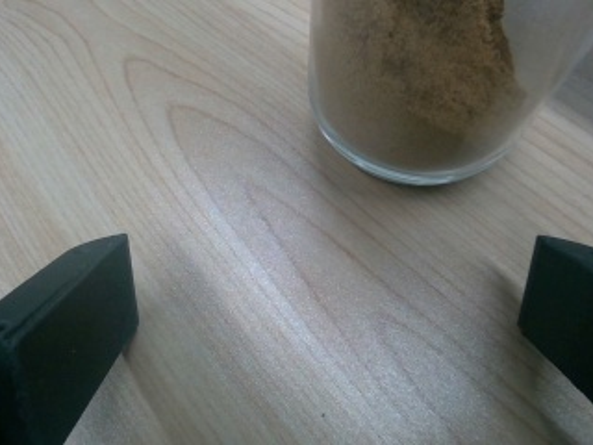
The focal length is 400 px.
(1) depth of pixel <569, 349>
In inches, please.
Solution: About 2.9in
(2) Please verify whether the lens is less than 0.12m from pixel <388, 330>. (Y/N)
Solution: Y
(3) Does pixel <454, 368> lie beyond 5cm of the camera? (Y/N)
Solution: Y
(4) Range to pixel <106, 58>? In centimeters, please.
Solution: About 13.6cm
